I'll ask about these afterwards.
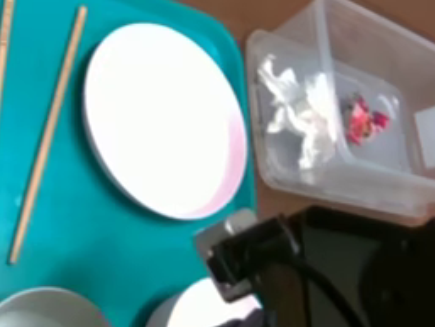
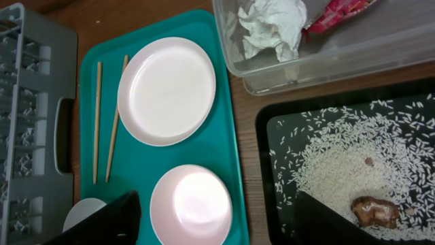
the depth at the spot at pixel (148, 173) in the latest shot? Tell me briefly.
Close to 0.377 m.
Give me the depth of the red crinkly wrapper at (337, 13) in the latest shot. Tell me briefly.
Around 0.286 m.
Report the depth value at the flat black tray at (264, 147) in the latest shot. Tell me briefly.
0.318 m or so.
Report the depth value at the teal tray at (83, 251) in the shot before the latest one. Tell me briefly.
About 0.423 m from the camera.
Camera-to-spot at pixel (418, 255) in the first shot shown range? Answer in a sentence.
I'd estimate 0.224 m.
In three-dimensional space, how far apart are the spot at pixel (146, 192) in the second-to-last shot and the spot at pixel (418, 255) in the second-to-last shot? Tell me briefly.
Somewhere around 0.288 m.
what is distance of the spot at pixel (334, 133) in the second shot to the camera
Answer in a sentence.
The depth is 0.292 m.
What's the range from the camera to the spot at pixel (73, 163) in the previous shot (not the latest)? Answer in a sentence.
It's 0.440 m away.
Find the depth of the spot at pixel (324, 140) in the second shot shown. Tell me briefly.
Estimated at 0.295 m.
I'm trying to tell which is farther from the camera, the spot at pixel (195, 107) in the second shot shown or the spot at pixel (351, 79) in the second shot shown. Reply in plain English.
The spot at pixel (195, 107) in the second shot shown, I'd say.
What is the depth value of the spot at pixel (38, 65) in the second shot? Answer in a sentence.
It's 0.411 m away.
